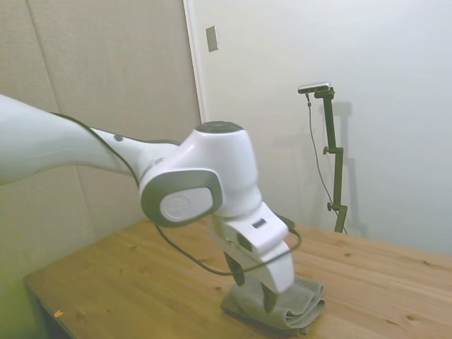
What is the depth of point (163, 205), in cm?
36.2
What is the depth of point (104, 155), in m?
0.432
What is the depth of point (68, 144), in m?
0.385
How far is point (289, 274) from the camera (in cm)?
41.8
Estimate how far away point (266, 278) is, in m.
0.431
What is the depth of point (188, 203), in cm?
36.9
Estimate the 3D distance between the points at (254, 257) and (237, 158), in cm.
16.8
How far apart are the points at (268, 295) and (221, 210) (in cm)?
18.1
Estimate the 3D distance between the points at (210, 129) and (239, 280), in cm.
34.0
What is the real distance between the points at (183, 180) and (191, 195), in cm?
2.3
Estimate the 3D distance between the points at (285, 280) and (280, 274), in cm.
1.7
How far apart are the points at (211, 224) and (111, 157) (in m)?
0.218
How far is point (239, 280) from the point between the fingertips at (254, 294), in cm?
4.1
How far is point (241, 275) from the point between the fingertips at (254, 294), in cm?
4.4
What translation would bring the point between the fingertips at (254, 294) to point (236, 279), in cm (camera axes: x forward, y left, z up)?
2.0, 3.4, 2.1
